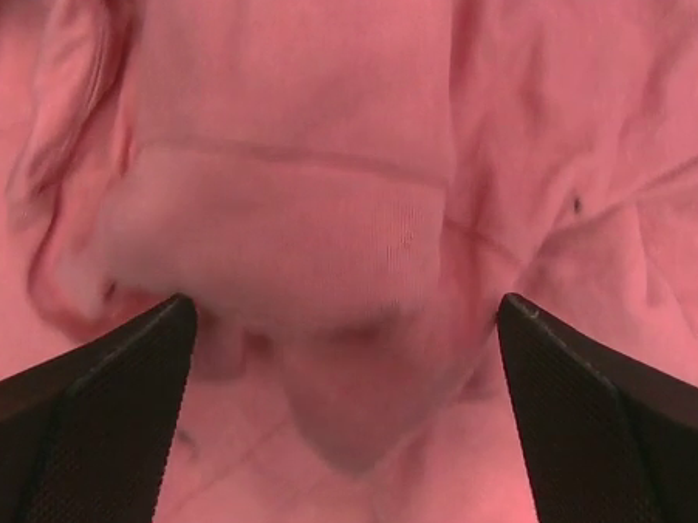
- What's the depth to pixel column 160, row 8 in millimetres? Roughly is fine. Digits only.
= 133
- Quick one: depth of pixel column 310, row 464 in millimetres? Roughly is fine. Digits only.
= 211
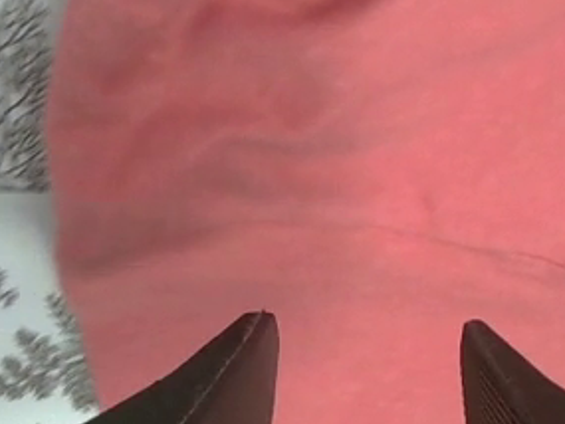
- What's the depth to pixel column 163, row 413 in millimetres? Roughly is fine. Digits only.
= 96
- Quick one: depth of pixel column 385, row 32 in millimetres? Roughly is fine. Digits only.
= 162
